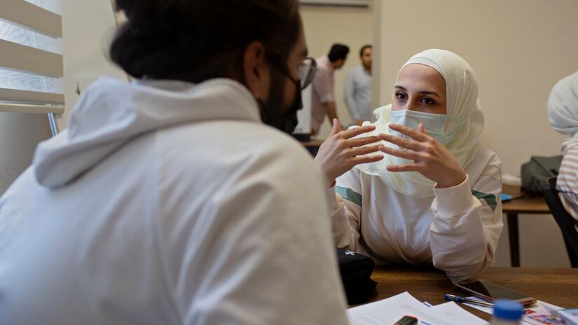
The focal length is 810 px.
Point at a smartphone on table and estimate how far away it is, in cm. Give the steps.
Pixel: (493, 292)
Edges: (453, 284), (535, 301)
Apparent size = √((535 - 453)² + (301 - 284)²) = 84 px
Physical size ≈ 15.2 cm
Depth = focal length × physical size / apparent size = 810 × 15.2 / 84 = 146.6 cm
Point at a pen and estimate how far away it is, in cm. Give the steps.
Pixel: (466, 300)
Edges: (445, 296), (493, 305)
Apparent size = √((493 - 445)² + (305 - 296)²) = 49 px
Physical size ≈ 8.6 cm
Depth = focal length × physical size / apparent size = 810 × 8.6 / 49 = 142.2 cm
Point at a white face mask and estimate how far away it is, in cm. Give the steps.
Pixel: (424, 119)
Edges: (389, 115), (452, 134)
Apparent size = √((452 - 389)² + (134 - 115)²) = 66 px
Physical size ≈ 13.7 cm
Depth = focal length × physical size / apparent size = 810 × 13.7 / 66 = 168.1 cm
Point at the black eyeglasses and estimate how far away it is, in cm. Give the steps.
Pixel: (303, 69)
Edges: (271, 61), (314, 74)
Apparent size = √((314 - 271)² + (74 - 61)²) = 45 px
Physical size ≈ 6.9 cm
Depth = focal length × physical size / apparent size = 810 × 6.9 / 45 = 124.2 cm
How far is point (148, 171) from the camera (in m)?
0.967
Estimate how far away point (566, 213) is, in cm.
209.1
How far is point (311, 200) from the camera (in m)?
0.964
